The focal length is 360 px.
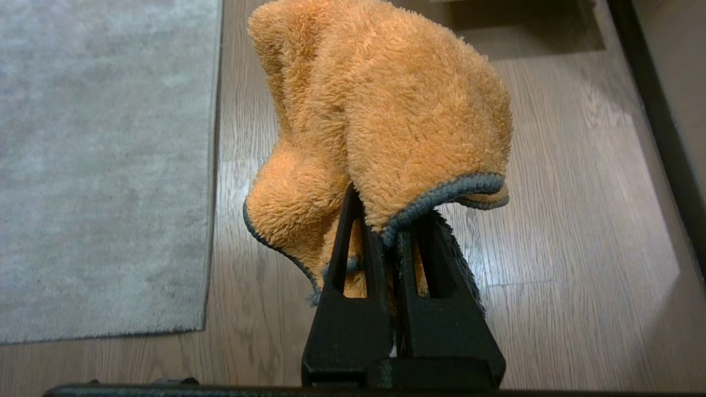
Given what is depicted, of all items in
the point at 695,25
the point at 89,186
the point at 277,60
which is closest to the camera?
the point at 277,60

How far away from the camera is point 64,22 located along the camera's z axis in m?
0.886

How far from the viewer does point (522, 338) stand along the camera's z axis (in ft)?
2.046

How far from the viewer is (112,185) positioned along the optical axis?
2.457 ft

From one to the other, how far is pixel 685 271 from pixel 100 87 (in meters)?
1.285

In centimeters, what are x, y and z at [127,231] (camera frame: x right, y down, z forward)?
(-44.8, 8.0, 71.6)

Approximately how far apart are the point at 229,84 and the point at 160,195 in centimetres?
29.0

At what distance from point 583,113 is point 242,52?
2.554 feet

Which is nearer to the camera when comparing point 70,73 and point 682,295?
point 682,295

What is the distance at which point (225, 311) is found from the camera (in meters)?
0.667

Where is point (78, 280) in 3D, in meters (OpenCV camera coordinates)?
(-0.534, 0.176, 0.695)

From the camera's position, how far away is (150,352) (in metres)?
0.654

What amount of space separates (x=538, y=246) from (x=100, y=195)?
895 mm

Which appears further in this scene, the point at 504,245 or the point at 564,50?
the point at 564,50

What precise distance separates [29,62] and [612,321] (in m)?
1.380

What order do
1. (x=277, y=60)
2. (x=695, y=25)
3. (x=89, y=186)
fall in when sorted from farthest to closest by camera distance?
(x=89, y=186)
(x=695, y=25)
(x=277, y=60)

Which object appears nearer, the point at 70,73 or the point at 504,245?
the point at 504,245

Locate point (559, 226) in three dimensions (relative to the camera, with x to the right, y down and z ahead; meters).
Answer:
(0.412, 0.067, 0.680)

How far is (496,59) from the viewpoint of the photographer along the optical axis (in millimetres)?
798

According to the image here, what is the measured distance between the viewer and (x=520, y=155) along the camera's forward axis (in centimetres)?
72.6

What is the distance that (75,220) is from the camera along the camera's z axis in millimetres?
732

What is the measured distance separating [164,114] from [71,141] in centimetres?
21.2

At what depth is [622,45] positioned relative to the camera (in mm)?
787
